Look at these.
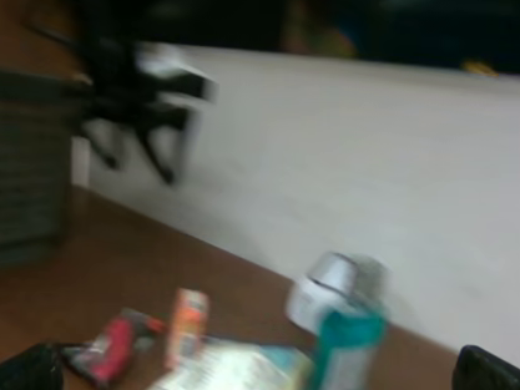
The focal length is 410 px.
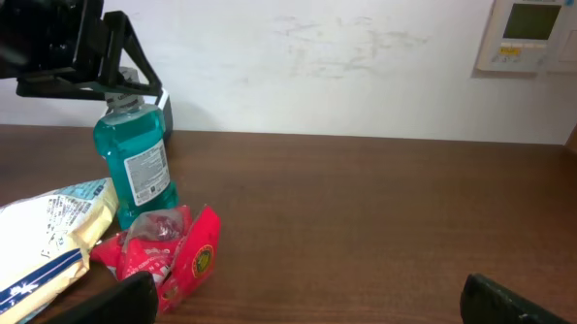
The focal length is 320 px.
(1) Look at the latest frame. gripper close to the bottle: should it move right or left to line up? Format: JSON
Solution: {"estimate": "left"}
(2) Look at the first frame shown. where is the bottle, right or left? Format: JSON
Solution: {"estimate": "right"}
